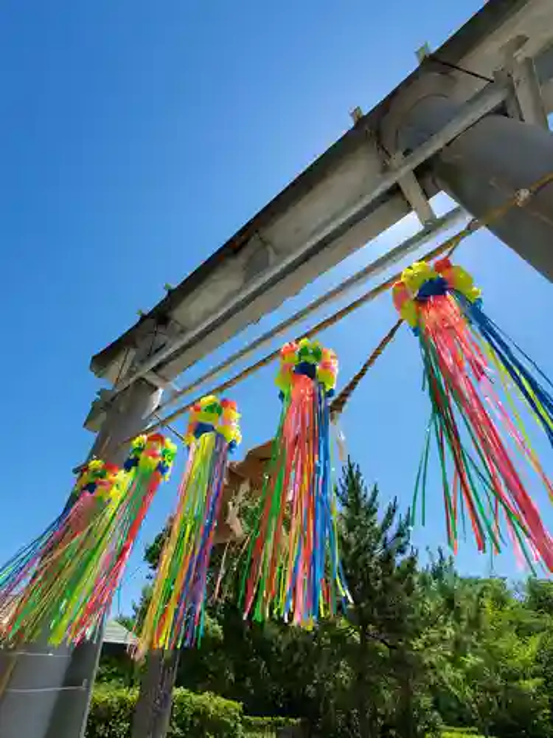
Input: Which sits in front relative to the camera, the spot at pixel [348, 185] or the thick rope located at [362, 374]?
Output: The thick rope located at [362, 374]
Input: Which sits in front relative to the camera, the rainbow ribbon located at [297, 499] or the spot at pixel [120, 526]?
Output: The rainbow ribbon located at [297, 499]
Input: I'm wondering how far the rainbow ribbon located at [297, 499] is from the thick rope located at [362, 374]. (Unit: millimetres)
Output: 722 mm
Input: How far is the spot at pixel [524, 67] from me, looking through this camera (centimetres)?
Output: 280.2 cm
